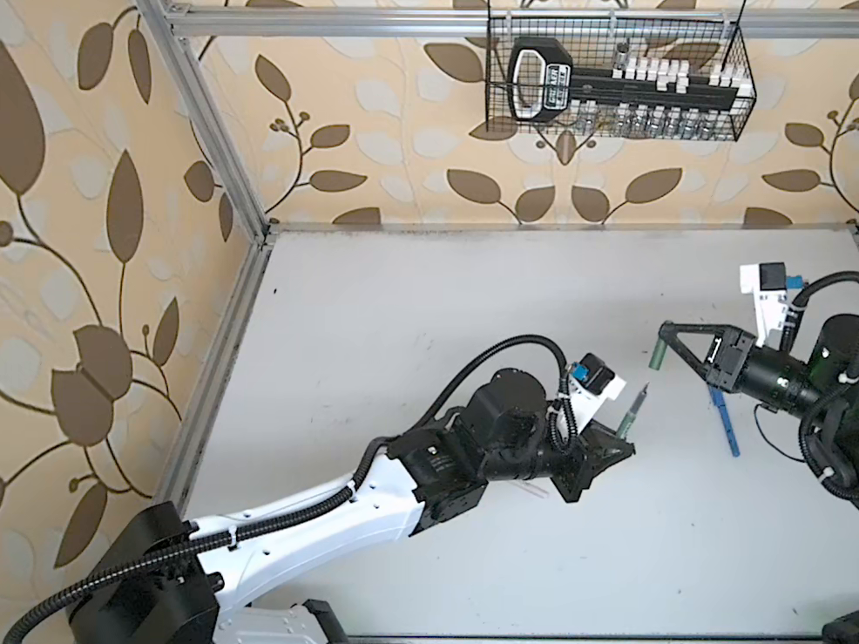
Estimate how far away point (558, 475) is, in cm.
66.9
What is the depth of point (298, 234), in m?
1.231
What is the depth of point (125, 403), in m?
0.876
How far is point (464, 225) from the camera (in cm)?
124.3
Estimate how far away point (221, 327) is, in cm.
114.7
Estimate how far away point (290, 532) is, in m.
0.476
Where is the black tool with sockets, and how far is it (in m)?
(645, 95), 0.843 m
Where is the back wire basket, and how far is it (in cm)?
(620, 83), 84.0 cm
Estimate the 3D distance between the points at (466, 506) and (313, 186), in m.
0.791
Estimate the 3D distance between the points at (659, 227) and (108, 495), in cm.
98.2
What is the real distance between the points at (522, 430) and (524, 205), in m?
0.690
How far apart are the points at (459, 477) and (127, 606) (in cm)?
26.1
